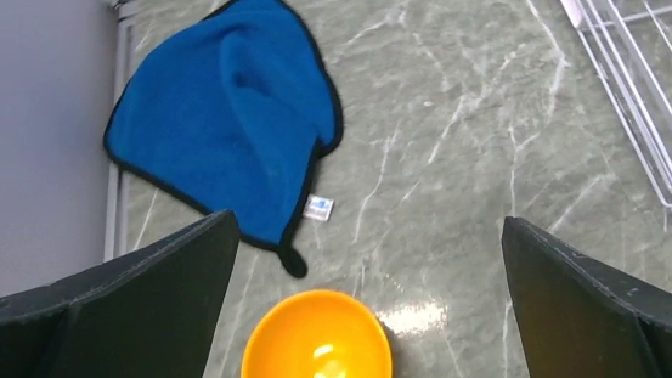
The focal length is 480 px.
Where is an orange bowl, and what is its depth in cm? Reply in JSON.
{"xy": [317, 359], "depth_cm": 38.2}
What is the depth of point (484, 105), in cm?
47.9
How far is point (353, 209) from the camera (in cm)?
45.1
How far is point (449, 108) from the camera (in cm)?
48.3
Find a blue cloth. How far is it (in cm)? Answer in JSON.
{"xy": [225, 117], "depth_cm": 50.6}
